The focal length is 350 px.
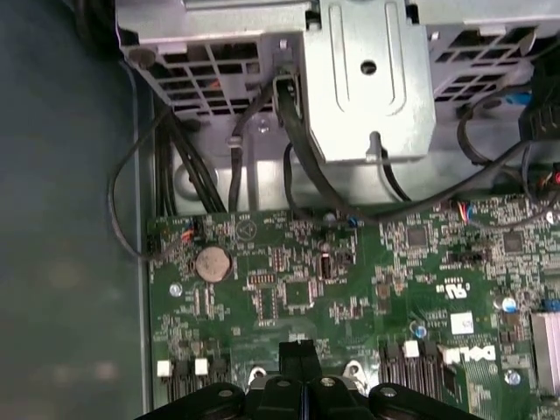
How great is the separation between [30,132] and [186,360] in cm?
13.2

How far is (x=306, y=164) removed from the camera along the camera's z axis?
143 mm

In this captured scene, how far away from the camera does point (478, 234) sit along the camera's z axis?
208 millimetres

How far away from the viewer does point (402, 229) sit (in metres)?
0.209

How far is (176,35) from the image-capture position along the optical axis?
13.6 cm

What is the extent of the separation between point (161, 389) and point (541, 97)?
248 mm

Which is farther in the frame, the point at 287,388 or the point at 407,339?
the point at 407,339

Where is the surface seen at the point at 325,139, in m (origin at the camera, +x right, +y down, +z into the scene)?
(0.018, -0.028, 0.131)

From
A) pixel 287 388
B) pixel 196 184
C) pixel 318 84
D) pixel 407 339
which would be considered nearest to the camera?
pixel 287 388

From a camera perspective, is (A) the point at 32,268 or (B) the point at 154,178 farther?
(B) the point at 154,178

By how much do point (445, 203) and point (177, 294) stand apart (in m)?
0.170

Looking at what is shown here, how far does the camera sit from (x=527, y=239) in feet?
0.683

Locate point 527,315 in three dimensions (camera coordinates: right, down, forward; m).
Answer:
(0.148, 0.061, 0.205)

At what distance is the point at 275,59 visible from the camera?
0.512 ft

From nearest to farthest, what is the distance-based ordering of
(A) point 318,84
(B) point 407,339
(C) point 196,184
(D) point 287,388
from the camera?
(D) point 287,388, (A) point 318,84, (B) point 407,339, (C) point 196,184

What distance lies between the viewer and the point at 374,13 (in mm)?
135

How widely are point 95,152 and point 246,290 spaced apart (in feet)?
0.360

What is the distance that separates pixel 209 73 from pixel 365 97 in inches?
3.09

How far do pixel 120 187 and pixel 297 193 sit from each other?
0.104 metres

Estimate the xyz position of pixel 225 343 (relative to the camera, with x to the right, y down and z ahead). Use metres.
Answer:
(-0.031, 0.077, 0.204)

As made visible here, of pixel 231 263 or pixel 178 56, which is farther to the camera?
pixel 231 263

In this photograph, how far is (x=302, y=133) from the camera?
0.460 feet

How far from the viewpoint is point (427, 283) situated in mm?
206
